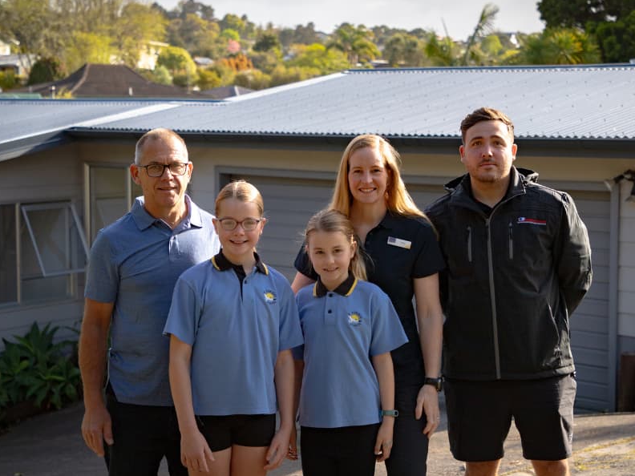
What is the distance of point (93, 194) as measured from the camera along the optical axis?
13.5 m

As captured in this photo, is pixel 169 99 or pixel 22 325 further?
pixel 169 99

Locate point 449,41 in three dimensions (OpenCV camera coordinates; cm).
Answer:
(445, -665, 3459)

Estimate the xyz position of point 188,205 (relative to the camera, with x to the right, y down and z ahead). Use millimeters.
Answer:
(-554, -139, 4404)

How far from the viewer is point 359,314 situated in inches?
158

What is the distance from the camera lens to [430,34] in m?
34.6

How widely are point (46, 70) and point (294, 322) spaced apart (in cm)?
5592

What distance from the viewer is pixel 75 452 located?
9.81 metres

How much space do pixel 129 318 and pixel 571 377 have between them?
1.87 metres

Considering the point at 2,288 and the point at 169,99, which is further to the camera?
the point at 169,99

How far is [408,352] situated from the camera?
4111 millimetres

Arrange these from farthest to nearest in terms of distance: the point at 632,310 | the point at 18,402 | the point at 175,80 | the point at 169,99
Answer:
the point at 175,80 > the point at 169,99 > the point at 18,402 > the point at 632,310

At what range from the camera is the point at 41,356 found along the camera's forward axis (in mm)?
12011

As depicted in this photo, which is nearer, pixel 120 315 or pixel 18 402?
pixel 120 315

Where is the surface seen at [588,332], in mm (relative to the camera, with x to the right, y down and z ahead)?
(2528, 887, 9522)

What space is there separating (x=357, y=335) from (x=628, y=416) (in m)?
4.93

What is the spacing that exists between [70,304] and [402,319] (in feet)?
32.0

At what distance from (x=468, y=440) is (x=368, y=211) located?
1.08m

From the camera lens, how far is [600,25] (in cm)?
4225

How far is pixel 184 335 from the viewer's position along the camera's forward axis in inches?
155

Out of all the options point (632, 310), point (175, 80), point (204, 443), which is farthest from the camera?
point (175, 80)

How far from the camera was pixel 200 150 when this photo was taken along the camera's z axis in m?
12.2

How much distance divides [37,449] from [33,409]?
1833mm
